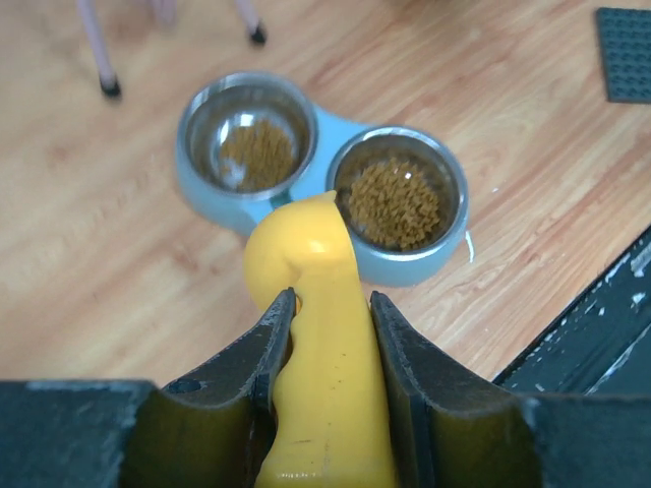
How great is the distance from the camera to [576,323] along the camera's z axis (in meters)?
0.436

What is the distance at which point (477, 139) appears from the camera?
0.487m

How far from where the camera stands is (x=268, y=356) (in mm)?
91

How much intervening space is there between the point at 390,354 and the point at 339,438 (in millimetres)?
22

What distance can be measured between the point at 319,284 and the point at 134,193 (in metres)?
0.377

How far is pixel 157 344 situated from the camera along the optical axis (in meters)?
0.422

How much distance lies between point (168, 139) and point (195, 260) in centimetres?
13.9

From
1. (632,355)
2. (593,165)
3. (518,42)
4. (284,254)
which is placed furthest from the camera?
(518,42)

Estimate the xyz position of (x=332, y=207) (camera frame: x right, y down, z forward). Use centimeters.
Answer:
(0.3, -1.5, 18.1)

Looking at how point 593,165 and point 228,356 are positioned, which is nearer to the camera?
point 228,356

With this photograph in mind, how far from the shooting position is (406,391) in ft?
0.243

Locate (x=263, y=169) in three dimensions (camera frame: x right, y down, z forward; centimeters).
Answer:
(-6.3, -7.6, 45.4)

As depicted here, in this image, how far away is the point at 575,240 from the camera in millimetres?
459

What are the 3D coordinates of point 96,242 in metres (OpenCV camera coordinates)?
(-0.230, -0.001, 0.446)

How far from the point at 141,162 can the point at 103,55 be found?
10.8 centimetres

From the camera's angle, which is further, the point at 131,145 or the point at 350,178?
the point at 131,145

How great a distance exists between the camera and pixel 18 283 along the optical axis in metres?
0.433

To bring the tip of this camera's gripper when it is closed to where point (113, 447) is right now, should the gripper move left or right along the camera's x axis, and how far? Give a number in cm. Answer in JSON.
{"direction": "left", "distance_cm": 1.9}

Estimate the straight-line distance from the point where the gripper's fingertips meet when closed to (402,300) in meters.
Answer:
0.301

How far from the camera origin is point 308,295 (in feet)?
0.447

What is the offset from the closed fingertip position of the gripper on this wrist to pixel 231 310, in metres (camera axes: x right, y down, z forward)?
(-0.095, 0.046, 0.283)

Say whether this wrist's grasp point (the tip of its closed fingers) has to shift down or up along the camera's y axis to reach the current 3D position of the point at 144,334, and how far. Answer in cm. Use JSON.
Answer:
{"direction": "down", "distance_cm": 6.8}

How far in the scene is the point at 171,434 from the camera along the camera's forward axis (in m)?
0.042

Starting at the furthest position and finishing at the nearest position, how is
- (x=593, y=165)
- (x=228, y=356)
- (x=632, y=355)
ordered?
1. (x=593, y=165)
2. (x=632, y=355)
3. (x=228, y=356)

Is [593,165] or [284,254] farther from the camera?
[593,165]

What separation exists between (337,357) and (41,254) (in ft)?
1.450

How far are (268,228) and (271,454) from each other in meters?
0.110
